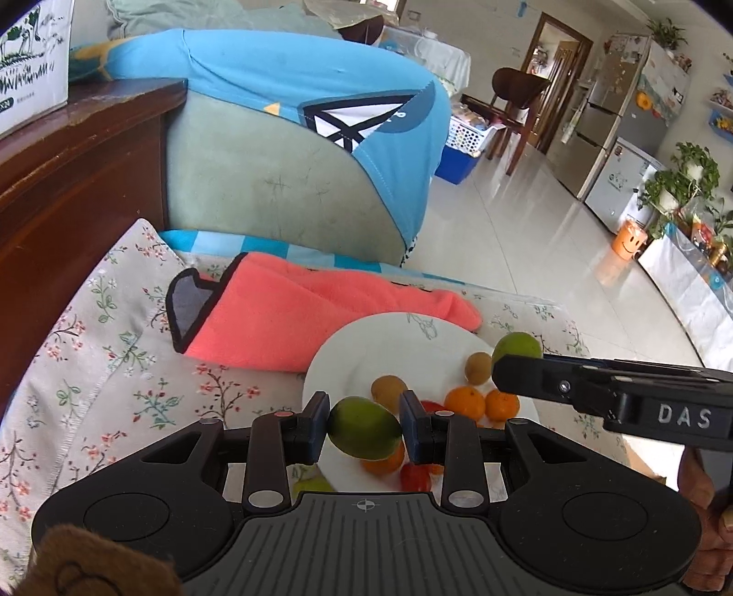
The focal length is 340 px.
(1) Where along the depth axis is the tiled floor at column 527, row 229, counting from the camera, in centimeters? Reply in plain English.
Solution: In camera coordinates, the tiled floor at column 527, row 229 has a depth of 153.9 centimeters.
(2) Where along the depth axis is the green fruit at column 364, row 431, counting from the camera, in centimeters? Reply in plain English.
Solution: In camera coordinates, the green fruit at column 364, row 431 has a depth of 13.1 centimeters.
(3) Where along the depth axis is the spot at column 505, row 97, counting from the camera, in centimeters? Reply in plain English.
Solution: In camera coordinates, the spot at column 505, row 97 has a depth of 211.9 centimeters.
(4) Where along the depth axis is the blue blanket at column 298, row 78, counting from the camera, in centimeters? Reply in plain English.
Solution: In camera coordinates, the blue blanket at column 298, row 78 has a depth of 27.3 centimeters.
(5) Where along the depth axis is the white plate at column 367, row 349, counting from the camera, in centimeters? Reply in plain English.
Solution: In camera coordinates, the white plate at column 367, row 349 has a depth of 28.6 centimeters.
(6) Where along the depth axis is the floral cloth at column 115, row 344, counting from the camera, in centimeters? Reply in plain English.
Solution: In camera coordinates, the floral cloth at column 115, row 344 has a depth of 22.2 centimeters.
